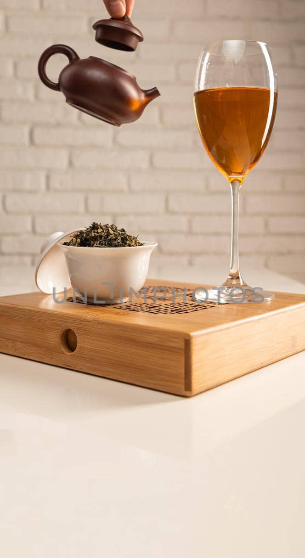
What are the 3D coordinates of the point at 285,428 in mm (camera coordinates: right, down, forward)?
(106, 120, 485)

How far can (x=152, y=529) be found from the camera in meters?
0.34

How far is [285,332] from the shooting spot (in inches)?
28.2

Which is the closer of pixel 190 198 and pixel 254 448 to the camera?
pixel 254 448

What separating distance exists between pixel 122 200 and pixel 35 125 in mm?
427

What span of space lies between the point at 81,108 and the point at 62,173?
147cm

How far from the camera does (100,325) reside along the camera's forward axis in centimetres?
63

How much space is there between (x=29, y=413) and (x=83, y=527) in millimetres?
196

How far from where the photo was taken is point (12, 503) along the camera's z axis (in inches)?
14.3

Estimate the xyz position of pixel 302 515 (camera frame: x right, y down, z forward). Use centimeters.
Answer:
(9, 14, 35)

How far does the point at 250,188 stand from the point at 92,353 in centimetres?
183

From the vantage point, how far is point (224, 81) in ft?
2.51

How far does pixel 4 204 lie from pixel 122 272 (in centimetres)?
171

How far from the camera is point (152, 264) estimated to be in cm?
222

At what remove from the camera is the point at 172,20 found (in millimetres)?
2284

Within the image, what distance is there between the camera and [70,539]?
328 millimetres

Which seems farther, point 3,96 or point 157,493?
point 3,96

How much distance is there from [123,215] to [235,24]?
2.73 ft

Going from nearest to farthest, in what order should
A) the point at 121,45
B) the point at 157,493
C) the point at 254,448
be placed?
the point at 157,493, the point at 254,448, the point at 121,45

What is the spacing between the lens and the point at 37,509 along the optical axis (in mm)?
358

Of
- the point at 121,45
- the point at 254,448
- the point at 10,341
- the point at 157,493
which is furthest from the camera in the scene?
the point at 121,45

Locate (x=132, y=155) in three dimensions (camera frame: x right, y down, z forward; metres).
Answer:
(-0.07, -0.47, 2.33)

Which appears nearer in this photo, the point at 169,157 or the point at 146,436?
the point at 146,436
